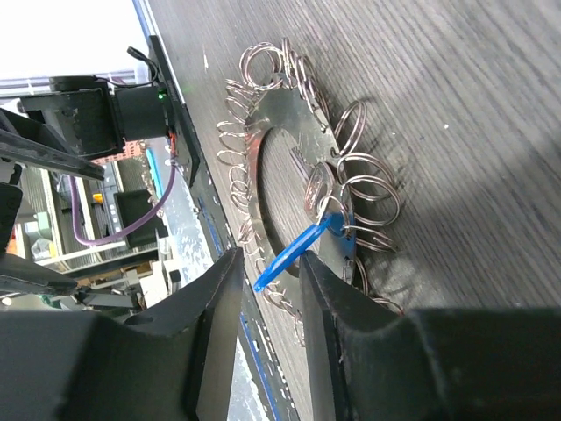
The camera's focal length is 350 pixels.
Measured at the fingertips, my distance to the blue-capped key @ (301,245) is 0.5 inches.
